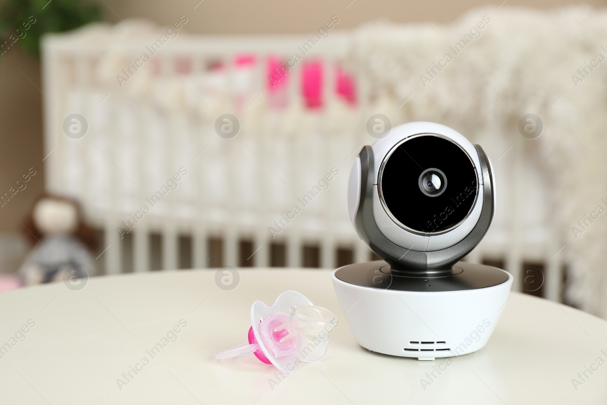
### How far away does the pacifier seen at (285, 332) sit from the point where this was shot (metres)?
Approximately 0.461 metres

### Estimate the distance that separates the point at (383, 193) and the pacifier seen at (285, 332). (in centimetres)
Approximately 9.2 centimetres

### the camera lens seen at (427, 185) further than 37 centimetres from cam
Yes

